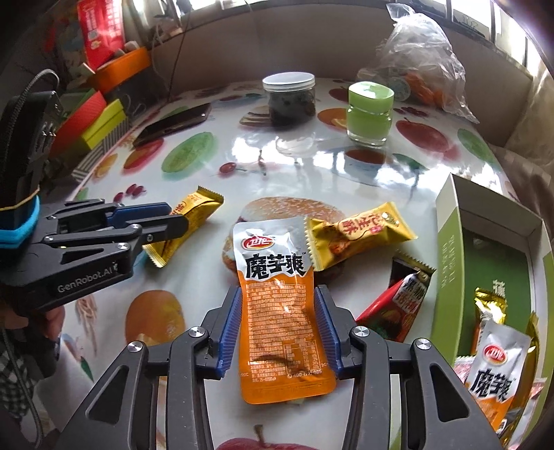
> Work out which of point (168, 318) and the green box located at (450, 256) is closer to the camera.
The green box located at (450, 256)
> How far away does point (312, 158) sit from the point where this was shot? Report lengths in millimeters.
209 mm
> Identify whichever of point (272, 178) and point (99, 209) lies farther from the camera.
Point (272, 178)
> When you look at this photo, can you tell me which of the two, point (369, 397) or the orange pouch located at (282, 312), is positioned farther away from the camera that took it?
The orange pouch located at (282, 312)
